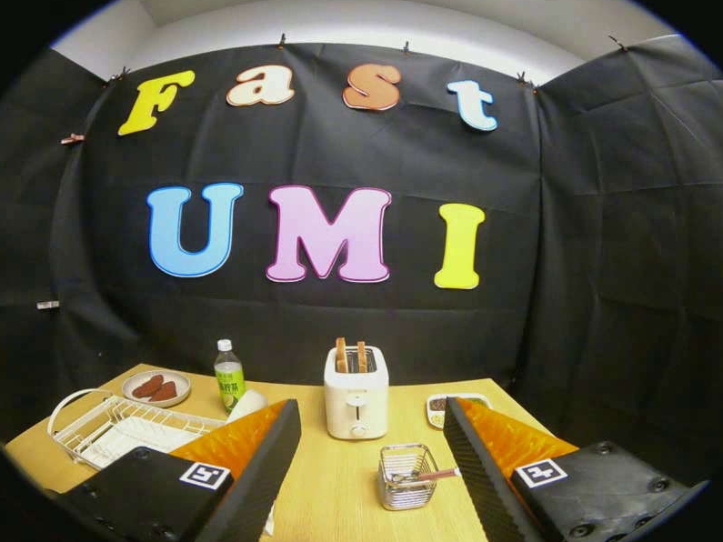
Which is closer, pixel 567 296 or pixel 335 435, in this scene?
pixel 335 435

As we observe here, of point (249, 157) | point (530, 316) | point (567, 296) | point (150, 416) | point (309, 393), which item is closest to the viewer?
point (150, 416)

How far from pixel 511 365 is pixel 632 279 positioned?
1.898 feet

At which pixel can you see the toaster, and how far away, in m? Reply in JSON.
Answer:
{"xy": [356, 392], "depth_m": 0.477}

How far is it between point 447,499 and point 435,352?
595 mm

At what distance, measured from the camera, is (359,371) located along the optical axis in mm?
542

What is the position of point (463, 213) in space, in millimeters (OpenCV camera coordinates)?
(317, -211, 881)

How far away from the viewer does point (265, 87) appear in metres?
0.772

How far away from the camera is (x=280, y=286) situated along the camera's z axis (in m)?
0.795

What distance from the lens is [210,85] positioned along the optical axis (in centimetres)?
73.5

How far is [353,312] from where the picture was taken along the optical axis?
0.828m

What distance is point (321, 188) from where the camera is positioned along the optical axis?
806mm

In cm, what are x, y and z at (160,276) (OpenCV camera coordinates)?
(-60.4, 1.0, 74.7)

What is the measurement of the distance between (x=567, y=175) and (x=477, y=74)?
603 millimetres

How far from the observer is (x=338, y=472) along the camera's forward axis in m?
0.397

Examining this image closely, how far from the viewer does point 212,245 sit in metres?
0.761

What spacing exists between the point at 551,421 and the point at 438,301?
0.701 m

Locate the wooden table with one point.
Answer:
(343, 524)

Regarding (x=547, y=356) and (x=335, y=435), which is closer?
(x=335, y=435)
